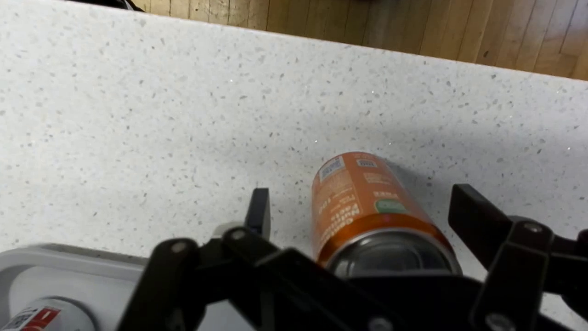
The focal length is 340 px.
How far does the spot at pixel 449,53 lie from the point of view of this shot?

Looks like 103.1 centimetres.

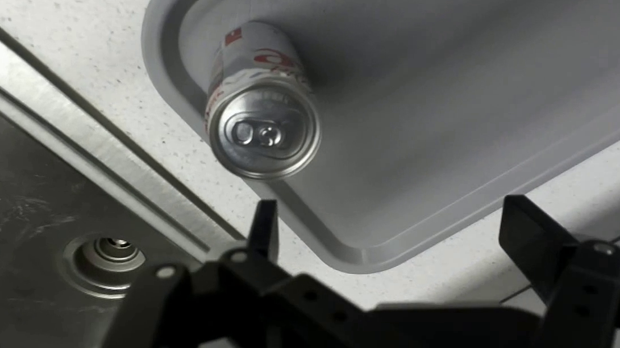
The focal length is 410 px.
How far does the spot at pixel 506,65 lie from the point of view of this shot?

Looks like 31.3 centimetres.

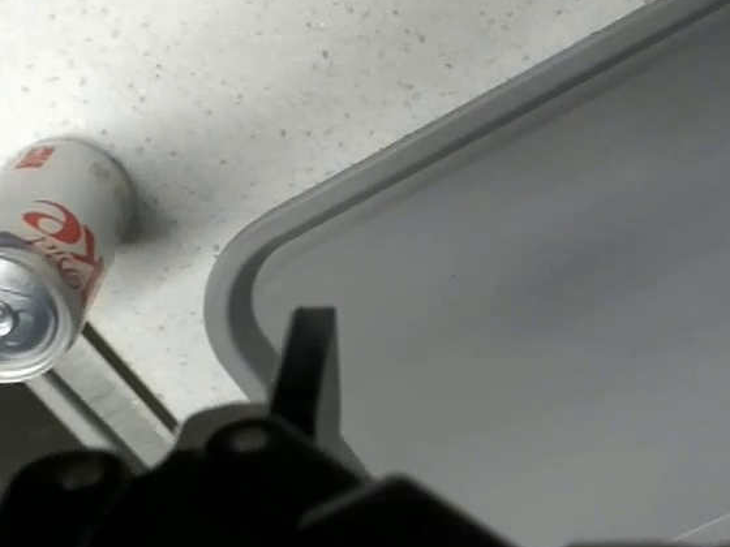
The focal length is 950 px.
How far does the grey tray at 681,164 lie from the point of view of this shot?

Looks like 42.1 centimetres.

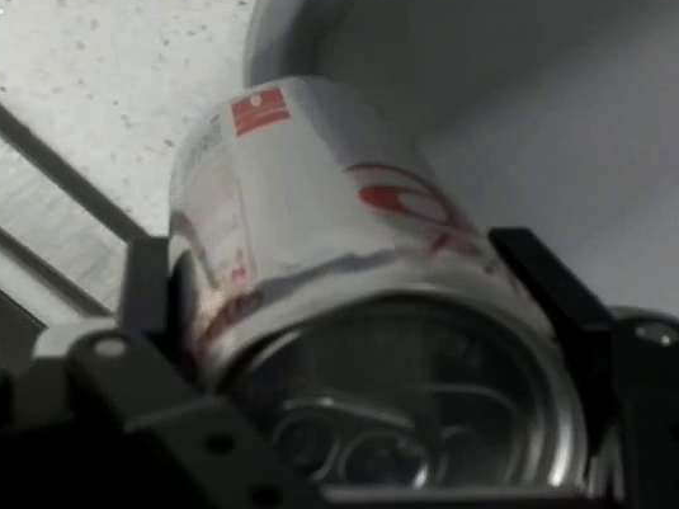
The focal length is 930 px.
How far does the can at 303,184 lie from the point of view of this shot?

Looks like 15.6 centimetres.

